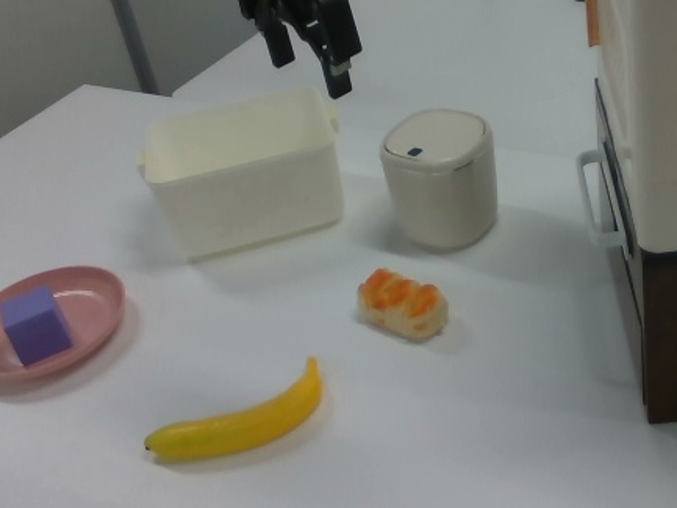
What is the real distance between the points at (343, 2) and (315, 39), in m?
0.045
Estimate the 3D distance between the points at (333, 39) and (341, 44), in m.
0.021
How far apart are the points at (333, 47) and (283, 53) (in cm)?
12.7
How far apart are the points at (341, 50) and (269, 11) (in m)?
0.104
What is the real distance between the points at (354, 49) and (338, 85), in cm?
4.1
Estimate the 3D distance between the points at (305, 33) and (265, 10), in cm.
5.9
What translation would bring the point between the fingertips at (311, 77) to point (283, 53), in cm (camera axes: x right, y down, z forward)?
-3.0, -2.5, 2.2
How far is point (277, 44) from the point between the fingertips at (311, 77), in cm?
4.9
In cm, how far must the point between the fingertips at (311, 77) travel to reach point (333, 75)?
5.8
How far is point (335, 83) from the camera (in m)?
0.822
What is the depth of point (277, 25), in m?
0.874
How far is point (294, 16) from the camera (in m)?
0.794
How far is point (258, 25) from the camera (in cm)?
86.6
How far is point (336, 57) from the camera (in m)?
0.783
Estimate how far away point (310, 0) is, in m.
0.784
